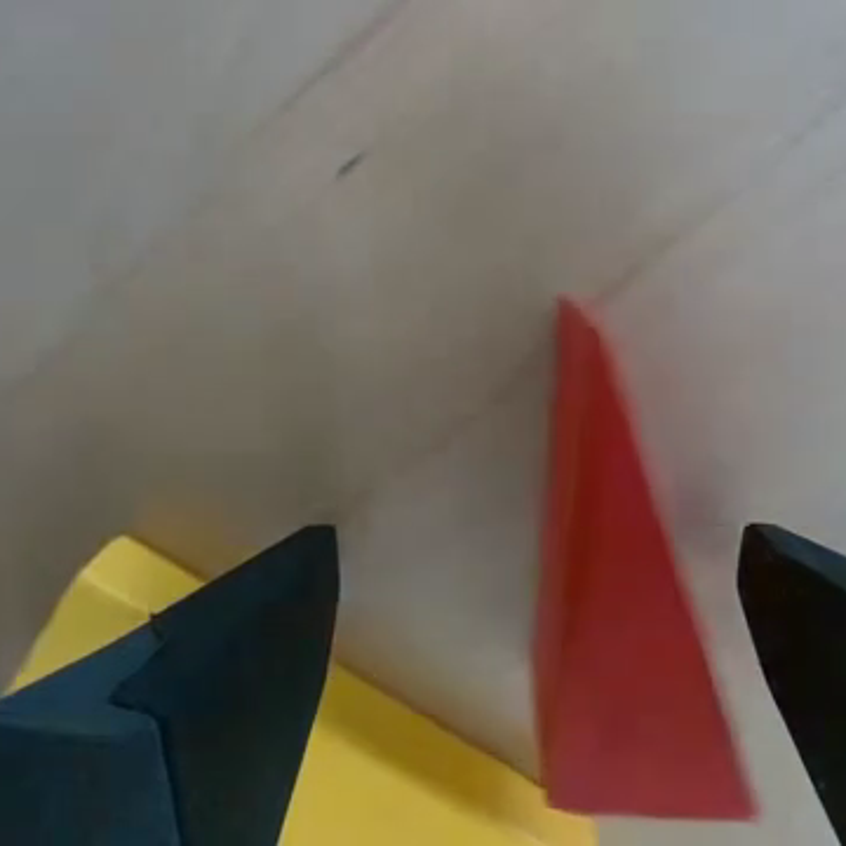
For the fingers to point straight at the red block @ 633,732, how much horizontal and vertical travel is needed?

The gripper is lined up with the red block @ 633,732 once it moves 2.0cm to the right and 3.8cm down.

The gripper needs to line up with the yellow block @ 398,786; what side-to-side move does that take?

I need to move sideways to line up with the yellow block @ 398,786, and the move is 2.0cm to the left.

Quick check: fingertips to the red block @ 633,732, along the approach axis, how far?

Measured along the approach axis, the fingertips are short of the red block @ 633,732 by 0.8cm.

